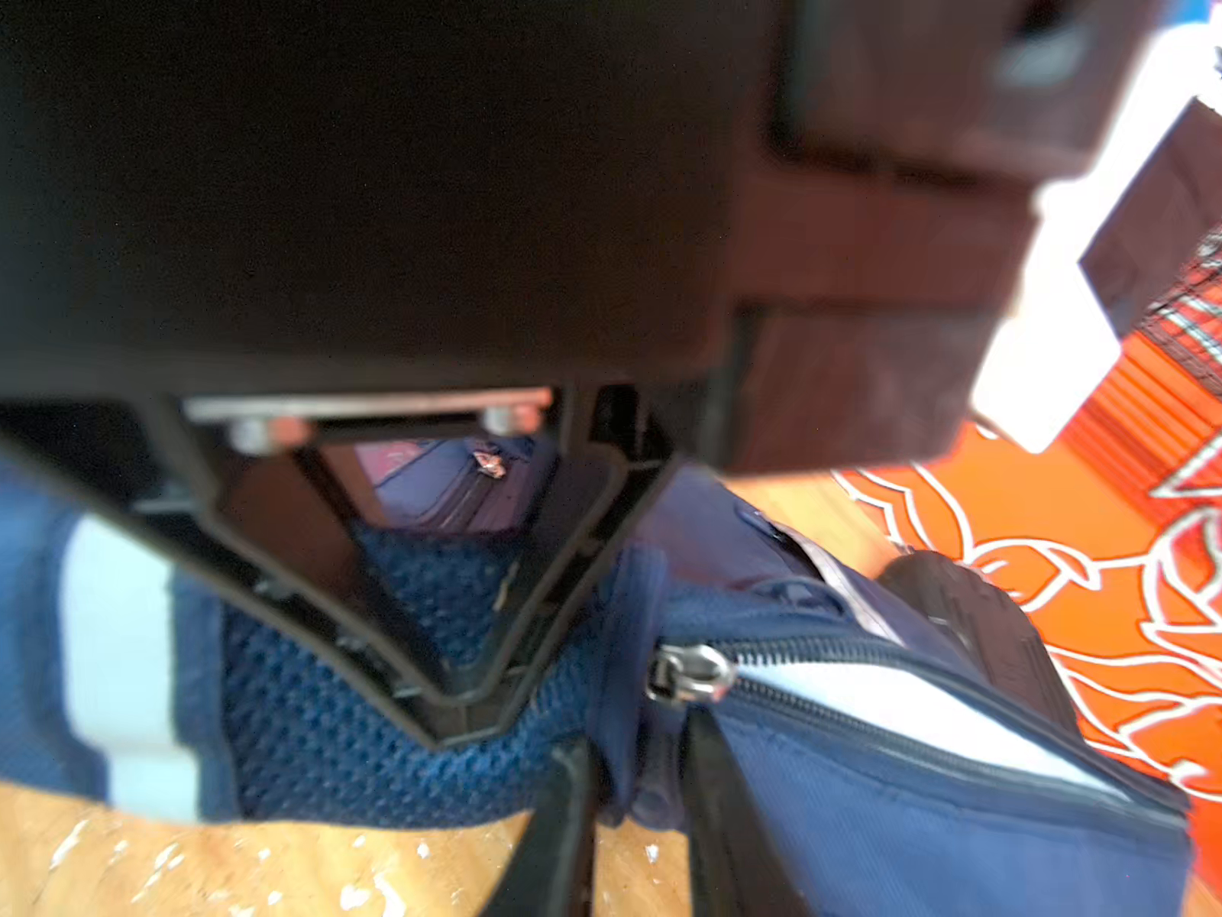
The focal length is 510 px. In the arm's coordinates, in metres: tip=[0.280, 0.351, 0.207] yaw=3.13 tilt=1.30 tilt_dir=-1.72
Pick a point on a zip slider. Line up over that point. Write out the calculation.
Zip slider: pixel (690, 675)
Spot straight below the gripper: (635, 736)
Gap right in the image ≈ 0.008 m
Gap up in the image ≈ 0.008 m
Image right, in the arm's axes = (cos(yaw), sin(yaw)) = (cos(3.13), sin(3.13)) = (-1.000, 0.012)
Image up, in the arm's axes = (-sin(yaw), cos(yaw)) = (-0.012, -1.000)
Move = gap right × image right + gap up × image up = 0.008 × (-1.000, 0.012) + 0.008 × (-0.012, -1.000) = (-0.008, -0.008) m
New position = tip + move = (0.280, 0.351) + (-0.008, -0.008) = (0.272, 0.343) m
Length of the move = √((-0.008)² + (-0.008)²) = 0.011 m
Lined up to begin with (within 0.02 m)? 0.011 < 0.02, so yes
